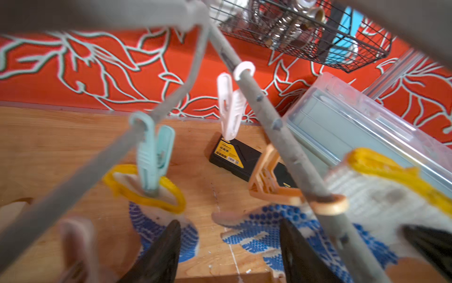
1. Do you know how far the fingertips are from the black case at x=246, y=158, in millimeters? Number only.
320
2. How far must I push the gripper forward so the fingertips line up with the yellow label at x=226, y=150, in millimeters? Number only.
286
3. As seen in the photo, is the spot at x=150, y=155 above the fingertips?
yes
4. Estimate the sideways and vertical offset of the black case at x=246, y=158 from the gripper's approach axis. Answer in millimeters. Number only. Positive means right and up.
(48, -144)
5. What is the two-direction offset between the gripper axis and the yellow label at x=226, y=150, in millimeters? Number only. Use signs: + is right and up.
(-5, -124)
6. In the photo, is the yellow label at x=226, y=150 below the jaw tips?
no
